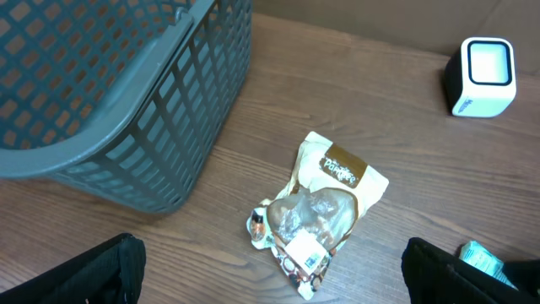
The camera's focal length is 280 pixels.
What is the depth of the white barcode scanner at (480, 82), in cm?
49.6
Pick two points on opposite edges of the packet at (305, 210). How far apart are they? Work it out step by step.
True size ≈ 12.4 cm
Opposite edges: (279, 192), (346, 238)
Apparent size = sqrt((346 - 279)^2 + (238 - 192)^2) = 81 px
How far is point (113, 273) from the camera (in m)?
0.082
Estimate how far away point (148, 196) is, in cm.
31.7
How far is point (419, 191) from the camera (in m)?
0.448
